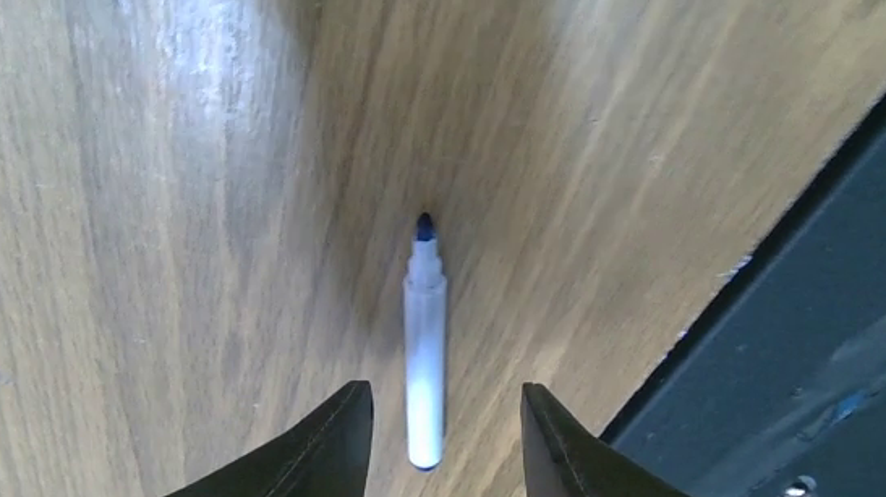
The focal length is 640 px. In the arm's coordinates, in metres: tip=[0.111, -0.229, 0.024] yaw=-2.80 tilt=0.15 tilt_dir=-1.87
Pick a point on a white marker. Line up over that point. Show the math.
White marker: at (426, 282)
Spot straight below the gripper: (443, 368)
Offset right in the picture ≈ -0.003 m
Offset up in the picture ≈ 0.029 m
Picture right, in the arm's axes = (cos(yaw), sin(yaw)) = (cos(-2.80), sin(-2.80)) = (-0.942, -0.335)
Picture up, in the arm's axes = (-sin(yaw), cos(yaw)) = (0.335, -0.942)
Move = offset right × picture right + offset up × picture up = -0.003 × (-0.942, -0.335) + 0.029 × (0.335, -0.942) = (0.013, -0.026) m
Goal = tip + move = (0.111, -0.229) + (0.013, -0.026) = (0.124, -0.255) m
Length of the move = √(0.013² + (-0.026)²) = 0.029 m
Lined up to begin with (within 0.02 m)? 0.029 ≥ 0.02, so no
